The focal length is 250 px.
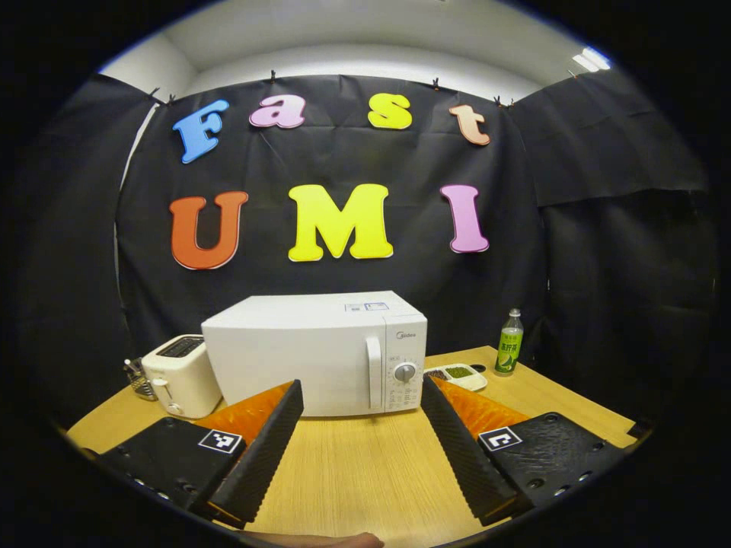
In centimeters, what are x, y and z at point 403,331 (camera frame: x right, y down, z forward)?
(6.2, 10.7, 38.7)

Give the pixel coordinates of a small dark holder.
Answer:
(138,379)

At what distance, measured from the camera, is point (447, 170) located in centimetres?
81.6

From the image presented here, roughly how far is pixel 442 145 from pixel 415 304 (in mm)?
704

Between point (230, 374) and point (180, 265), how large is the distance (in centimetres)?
53.9

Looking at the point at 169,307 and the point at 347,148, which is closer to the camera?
the point at 169,307

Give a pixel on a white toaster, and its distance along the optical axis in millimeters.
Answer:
(181, 377), 304 millimeters

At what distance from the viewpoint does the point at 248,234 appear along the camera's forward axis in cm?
71.8

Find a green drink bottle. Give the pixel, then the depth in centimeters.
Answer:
(509, 343), 49.4 centimeters

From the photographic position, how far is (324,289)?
0.770m

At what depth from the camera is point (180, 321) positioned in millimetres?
648

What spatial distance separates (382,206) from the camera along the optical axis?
799 mm

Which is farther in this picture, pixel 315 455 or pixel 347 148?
pixel 347 148

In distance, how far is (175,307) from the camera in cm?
64.3

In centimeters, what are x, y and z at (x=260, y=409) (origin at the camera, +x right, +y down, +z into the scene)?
(-5.3, 7.7, 9.6)

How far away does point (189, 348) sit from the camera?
0.396 m

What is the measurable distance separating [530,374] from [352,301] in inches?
21.44

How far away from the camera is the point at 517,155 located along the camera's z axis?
83.8cm

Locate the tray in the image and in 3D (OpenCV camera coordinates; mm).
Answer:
[460, 374], at (248, 296, 552)

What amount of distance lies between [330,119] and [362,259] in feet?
2.128

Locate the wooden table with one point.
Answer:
(360,472)

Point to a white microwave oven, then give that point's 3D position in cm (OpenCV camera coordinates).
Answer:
(314,354), at (-8.2, 14.7, 36.8)
